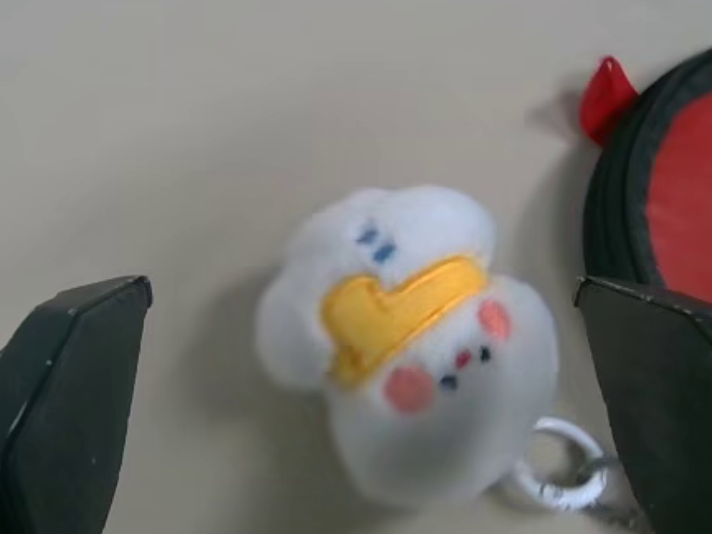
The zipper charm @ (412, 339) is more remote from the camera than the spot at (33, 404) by 0.062 m.
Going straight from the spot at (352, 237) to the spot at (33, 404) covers 0.081 m.
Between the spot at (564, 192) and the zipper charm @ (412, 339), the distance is 0.092 m.
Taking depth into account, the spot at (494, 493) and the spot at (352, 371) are 0.045 m apart.
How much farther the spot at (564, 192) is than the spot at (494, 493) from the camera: 0.049 m.
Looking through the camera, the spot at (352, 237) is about 0.135 m away.
